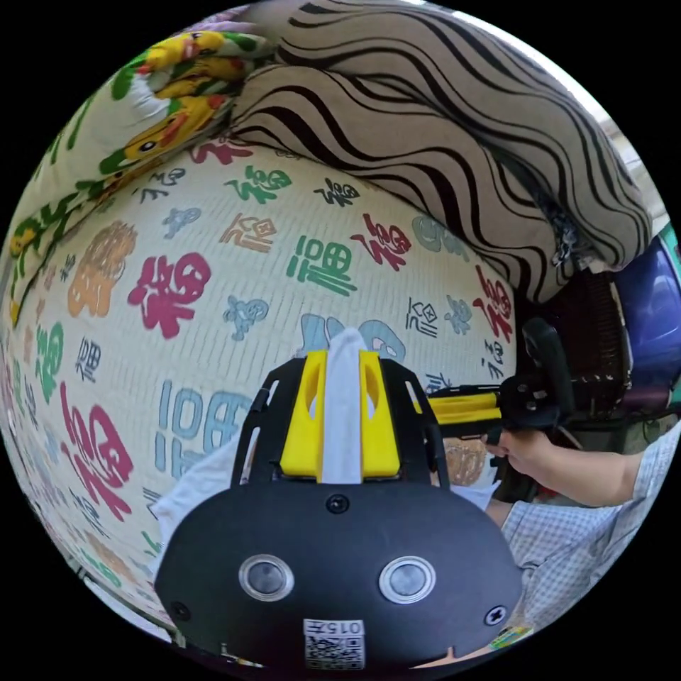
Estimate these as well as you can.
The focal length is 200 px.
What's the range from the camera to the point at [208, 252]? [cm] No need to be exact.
22
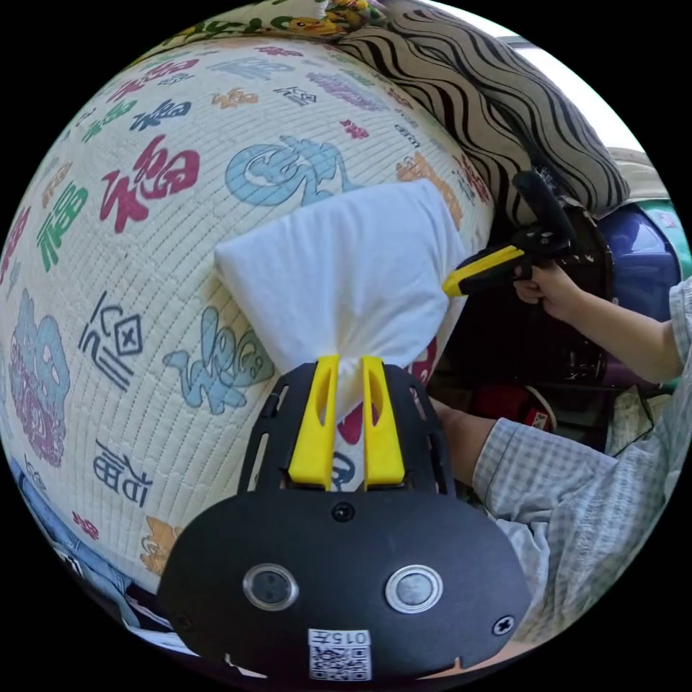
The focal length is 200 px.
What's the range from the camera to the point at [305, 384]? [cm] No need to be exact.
10
